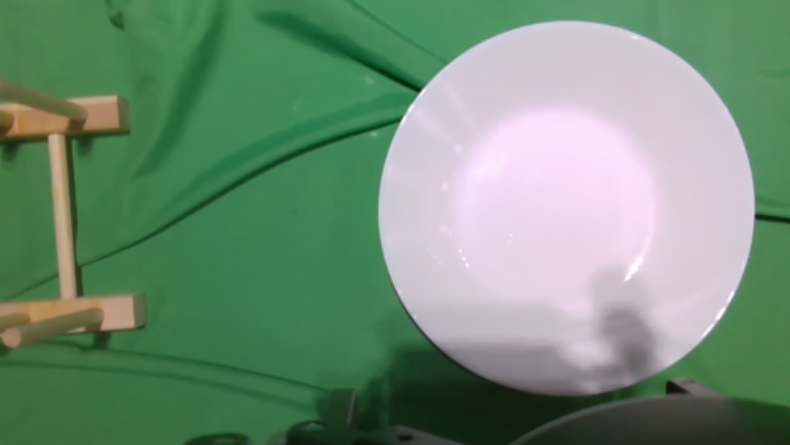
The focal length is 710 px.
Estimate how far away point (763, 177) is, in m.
0.422
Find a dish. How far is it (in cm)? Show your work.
Location: (566, 191)
Edge pixels: (379, 208), (752, 208)
Size in the image = 752 - 379 = 373 px
Physical size ≈ 20.6 cm
Depth = focal length · physical size / size in the image = 710 · 20.6 / 373 = 39.2 cm
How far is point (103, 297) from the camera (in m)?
0.412
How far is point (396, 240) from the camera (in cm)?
40.1
